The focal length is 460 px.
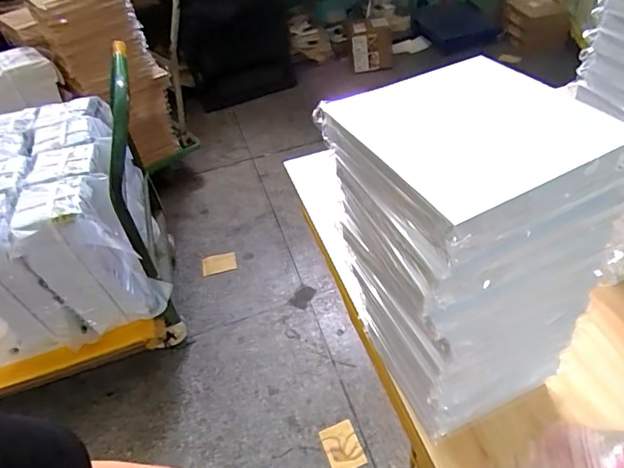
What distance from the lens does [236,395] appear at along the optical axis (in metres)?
1.437

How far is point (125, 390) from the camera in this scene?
1451 millimetres

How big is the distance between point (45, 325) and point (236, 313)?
0.578 metres

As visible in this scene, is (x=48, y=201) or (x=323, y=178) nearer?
(x=323, y=178)

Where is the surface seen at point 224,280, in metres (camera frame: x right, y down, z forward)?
(-0.330, 0.176, 1.784)

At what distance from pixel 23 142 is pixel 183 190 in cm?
94.2

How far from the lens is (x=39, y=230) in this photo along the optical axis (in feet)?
3.523

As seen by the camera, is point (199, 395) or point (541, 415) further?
point (199, 395)

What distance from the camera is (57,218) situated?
108.4 cm

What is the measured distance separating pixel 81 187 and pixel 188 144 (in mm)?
1049

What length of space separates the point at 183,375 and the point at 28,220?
663 mm

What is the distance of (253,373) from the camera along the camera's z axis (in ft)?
4.866

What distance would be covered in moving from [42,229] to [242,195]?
3.760 feet

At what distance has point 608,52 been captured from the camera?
0.496m

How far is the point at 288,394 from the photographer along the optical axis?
4.660ft

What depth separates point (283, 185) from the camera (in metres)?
2.184

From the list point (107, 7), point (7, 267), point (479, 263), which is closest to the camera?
point (479, 263)

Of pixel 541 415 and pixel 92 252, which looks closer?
pixel 541 415

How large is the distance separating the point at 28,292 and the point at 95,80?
95.5 cm

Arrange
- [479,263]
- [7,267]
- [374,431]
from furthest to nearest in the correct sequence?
1. [374,431]
2. [7,267]
3. [479,263]

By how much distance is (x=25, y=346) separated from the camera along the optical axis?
51.35 inches

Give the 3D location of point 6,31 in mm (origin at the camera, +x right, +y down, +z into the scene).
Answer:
(-1135, -754, 1790)

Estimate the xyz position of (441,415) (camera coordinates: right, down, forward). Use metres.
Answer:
(0.119, 0.167, 0.418)
